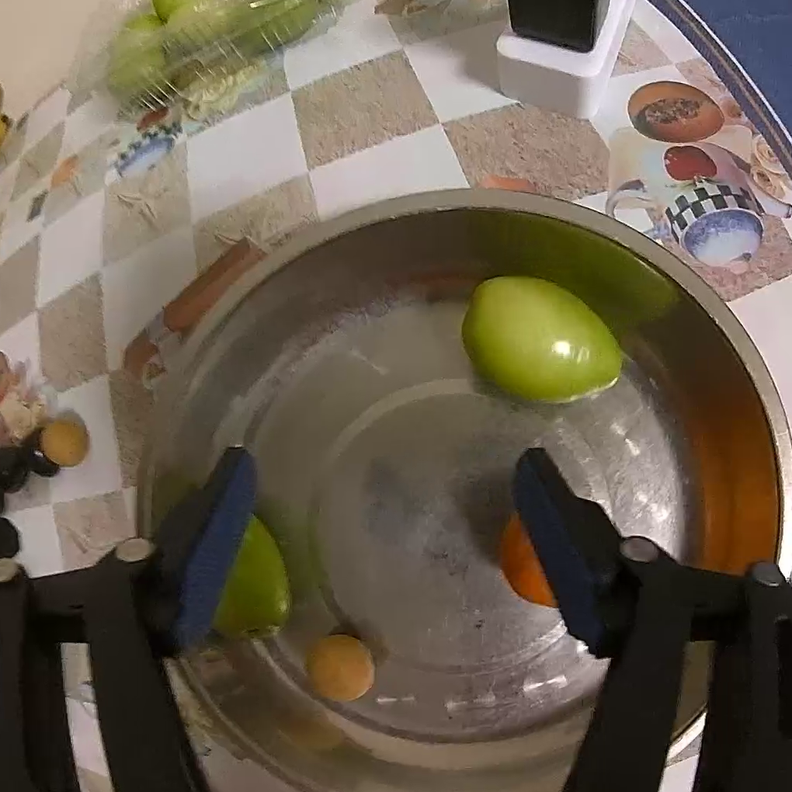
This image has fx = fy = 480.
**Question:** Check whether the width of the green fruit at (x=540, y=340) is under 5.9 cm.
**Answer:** yes

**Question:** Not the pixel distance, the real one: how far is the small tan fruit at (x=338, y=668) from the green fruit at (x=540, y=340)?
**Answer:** 13.5 cm

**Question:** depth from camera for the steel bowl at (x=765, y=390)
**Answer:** 11.4 cm

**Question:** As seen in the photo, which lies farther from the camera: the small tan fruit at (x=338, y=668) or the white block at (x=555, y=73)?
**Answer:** the white block

